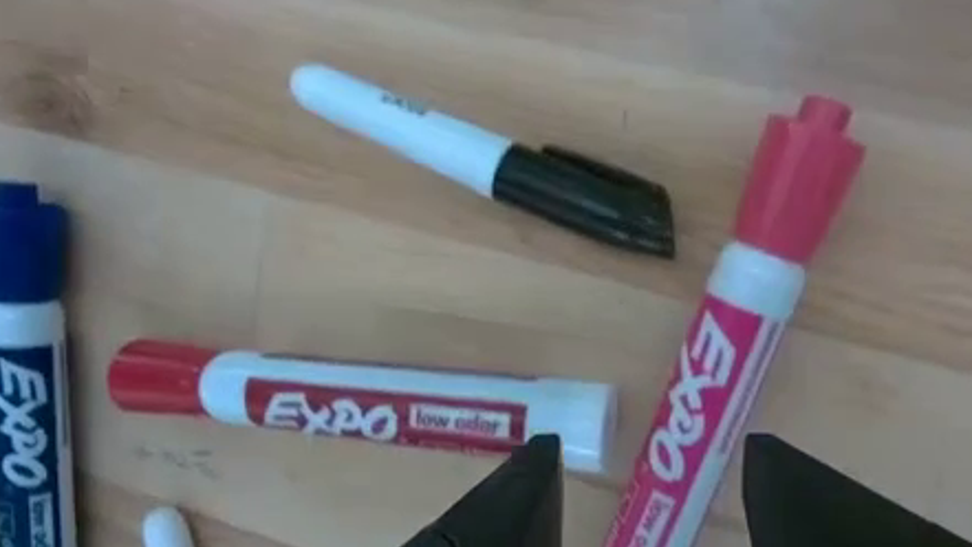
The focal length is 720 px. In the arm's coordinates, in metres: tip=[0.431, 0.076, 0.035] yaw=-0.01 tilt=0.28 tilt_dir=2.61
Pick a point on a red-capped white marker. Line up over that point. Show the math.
Red-capped white marker: at (364, 402)
Where the gripper would land: (675, 401)
Gap right in the picture ≈ -0.065 m
Gap up in the picture ≈ -0.005 m
Picture right, in the arm's axes = (cos(yaw), sin(yaw)) = (cos(-0.01), sin(-0.01)) = (1.000, -0.010)
Picture up, in the arm's axes = (-sin(yaw), cos(yaw)) = (0.010, 1.000)
Move = gap right × picture right + gap up × picture up = -0.065 × (1.000, -0.010) + (-0.005) × (0.010, 1.000) = (-0.065, -0.004) m
New position = tip + move = (0.431, 0.076) + (-0.065, -0.004) = (0.366, 0.072) m
Distance to move = √((-0.065)² + (-0.004)²) = 0.065 m
Lined up to begin with (within 0.02 m)? 0.065 ≥ 0.02, so no
